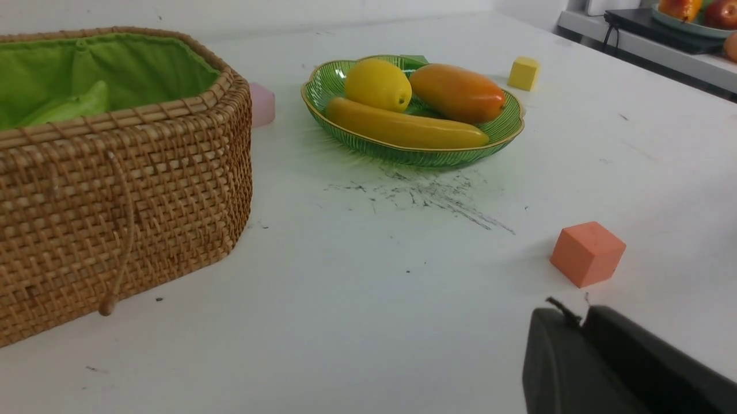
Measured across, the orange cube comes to 5.3cm.
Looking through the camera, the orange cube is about 39.9cm away.
